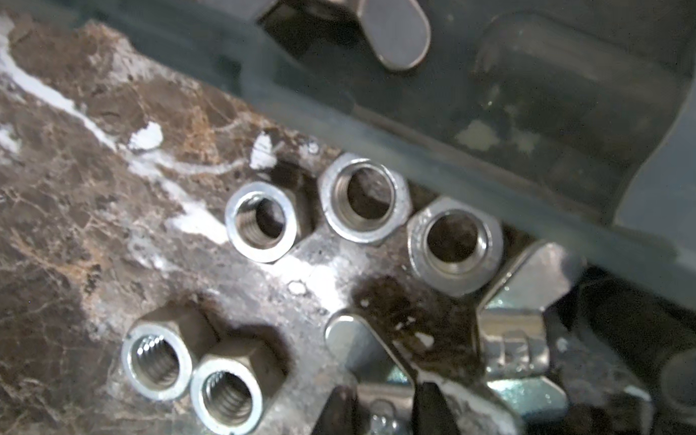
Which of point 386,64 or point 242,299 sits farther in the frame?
point 242,299

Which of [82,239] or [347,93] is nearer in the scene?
[347,93]

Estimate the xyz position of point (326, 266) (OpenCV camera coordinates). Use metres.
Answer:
(-0.006, 0.014, 0.106)

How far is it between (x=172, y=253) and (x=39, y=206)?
5.1 centimetres

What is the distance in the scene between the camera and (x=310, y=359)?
0.368 ft

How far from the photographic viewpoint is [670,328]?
6.0 centimetres

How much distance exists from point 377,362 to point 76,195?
112 mm

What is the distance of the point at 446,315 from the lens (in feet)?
0.324

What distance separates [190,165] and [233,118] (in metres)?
0.020

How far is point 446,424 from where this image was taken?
0.246 feet

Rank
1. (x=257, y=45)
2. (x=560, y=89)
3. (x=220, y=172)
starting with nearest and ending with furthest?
(x=257, y=45), (x=560, y=89), (x=220, y=172)

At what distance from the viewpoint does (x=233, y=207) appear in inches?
3.90

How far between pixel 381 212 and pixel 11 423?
0.165 meters

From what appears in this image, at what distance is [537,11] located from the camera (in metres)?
0.080

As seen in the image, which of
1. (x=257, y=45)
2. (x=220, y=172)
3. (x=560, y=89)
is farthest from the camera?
(x=220, y=172)

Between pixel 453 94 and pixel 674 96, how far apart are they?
0.053m

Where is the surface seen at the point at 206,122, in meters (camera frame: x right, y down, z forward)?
(-0.043, -0.027, 0.109)

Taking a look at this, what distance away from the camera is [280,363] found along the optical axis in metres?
0.115

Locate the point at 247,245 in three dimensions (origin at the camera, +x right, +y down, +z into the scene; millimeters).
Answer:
(-28, 7, 100)

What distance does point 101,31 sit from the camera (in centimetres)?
11.4

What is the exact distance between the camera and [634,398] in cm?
8.9

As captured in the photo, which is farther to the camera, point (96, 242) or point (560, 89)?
point (96, 242)
